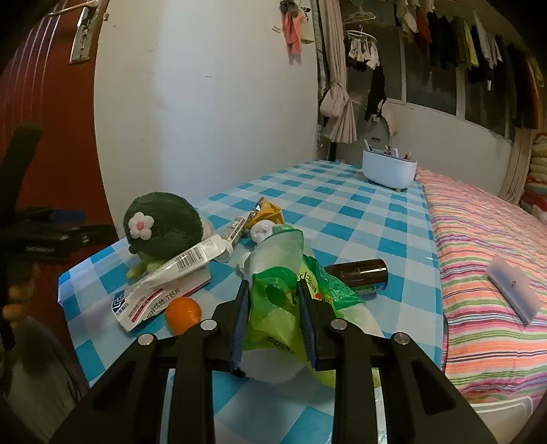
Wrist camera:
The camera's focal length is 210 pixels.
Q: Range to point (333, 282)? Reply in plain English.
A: Approximately 13.9 cm.
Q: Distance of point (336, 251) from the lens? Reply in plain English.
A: It's roughly 33.3 cm from the lens.
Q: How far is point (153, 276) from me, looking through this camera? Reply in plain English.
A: I'd estimate 18.9 cm.
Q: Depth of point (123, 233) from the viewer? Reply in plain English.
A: Estimated at 53.0 cm.
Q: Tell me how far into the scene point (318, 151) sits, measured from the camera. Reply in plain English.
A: About 169.3 cm.
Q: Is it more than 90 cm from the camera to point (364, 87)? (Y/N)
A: Y
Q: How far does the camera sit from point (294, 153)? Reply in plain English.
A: Approximately 131.7 cm.
